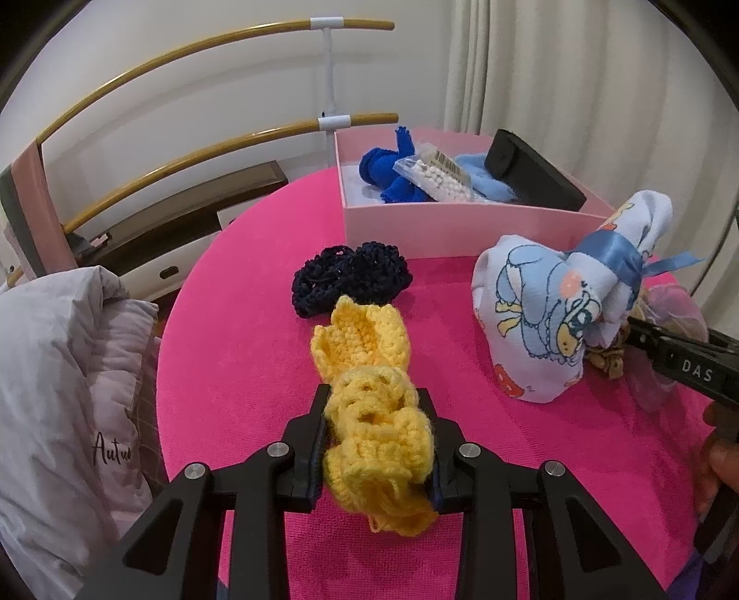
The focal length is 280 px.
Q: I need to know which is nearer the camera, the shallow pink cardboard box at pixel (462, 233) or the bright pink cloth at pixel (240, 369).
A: the bright pink cloth
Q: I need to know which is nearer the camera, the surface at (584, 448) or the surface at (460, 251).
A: the surface at (584, 448)
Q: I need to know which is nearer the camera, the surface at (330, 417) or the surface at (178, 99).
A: the surface at (330, 417)
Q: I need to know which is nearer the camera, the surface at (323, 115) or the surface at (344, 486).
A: the surface at (344, 486)
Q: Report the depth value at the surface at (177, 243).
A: 105cm
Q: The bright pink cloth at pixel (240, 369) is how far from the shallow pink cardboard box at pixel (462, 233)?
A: 15cm
